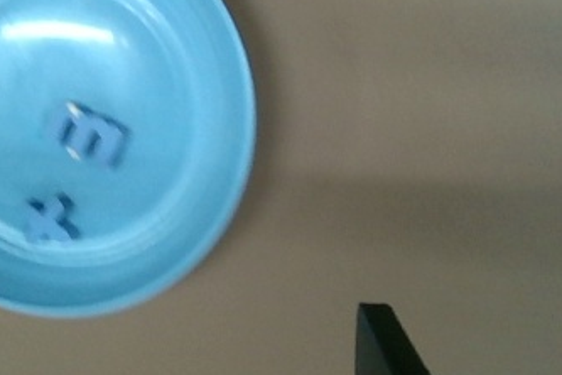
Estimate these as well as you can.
**Question:** Give me the in-plane correction for aiming the gripper at the blue plate at 53,103.
A. 6.6 cm to the right, 4.2 cm up
B. 6.6 cm to the right, 4.2 cm down
C. 6.6 cm to the left, 4.2 cm down
D. 6.6 cm to the left, 4.2 cm up
**Answer:** D

**Question:** What is the depth value of the blue plate at 53,103?
A. 151.9 cm
B. 70.5 cm
C. 32.7 cm
**Answer:** C

